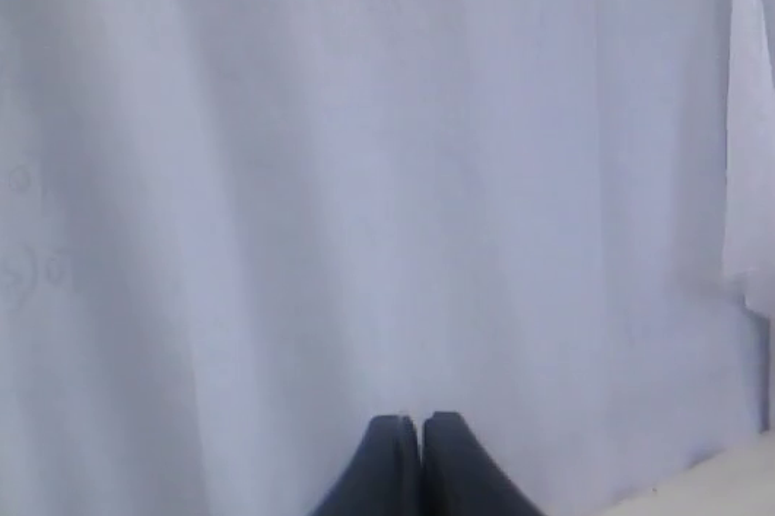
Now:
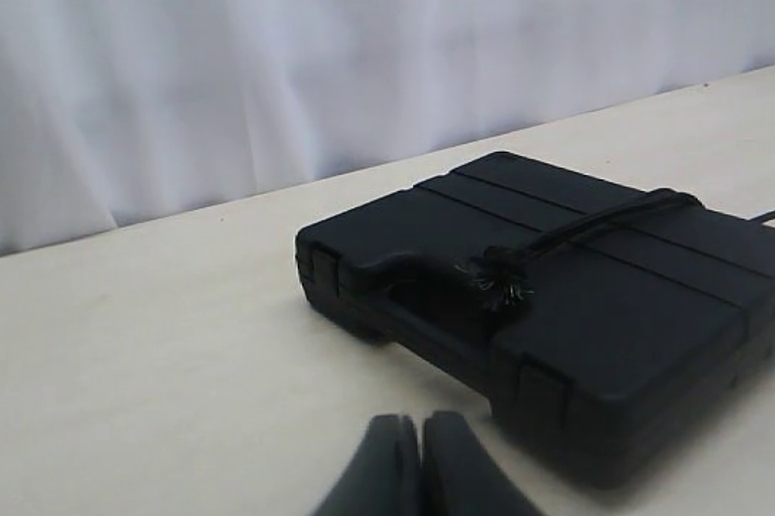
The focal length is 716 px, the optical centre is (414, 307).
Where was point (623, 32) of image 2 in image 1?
[568, 451]
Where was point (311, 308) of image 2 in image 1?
out of view
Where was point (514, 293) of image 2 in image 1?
out of view
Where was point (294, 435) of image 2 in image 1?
out of view
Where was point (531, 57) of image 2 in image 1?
hidden
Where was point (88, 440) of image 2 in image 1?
out of view
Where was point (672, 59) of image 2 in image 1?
[616, 464]
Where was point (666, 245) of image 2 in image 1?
out of view
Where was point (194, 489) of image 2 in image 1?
out of view
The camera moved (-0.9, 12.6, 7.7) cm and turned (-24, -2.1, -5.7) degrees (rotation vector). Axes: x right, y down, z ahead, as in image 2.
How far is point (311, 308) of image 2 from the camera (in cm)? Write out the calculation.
Same point in image 1: out of view, so can't triangulate
Estimated depth ~ 51.0 cm
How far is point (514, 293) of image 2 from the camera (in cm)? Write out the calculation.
Same point in image 1: out of view, so can't triangulate
Estimated depth ~ 38.0 cm
